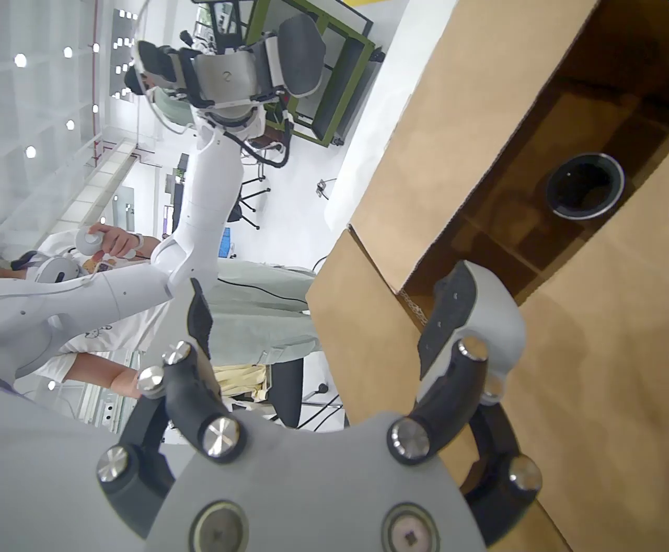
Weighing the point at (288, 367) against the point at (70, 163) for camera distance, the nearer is the point at (288, 367).
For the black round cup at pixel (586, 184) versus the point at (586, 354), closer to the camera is the point at (586, 354).
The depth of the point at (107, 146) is 4.51 m.
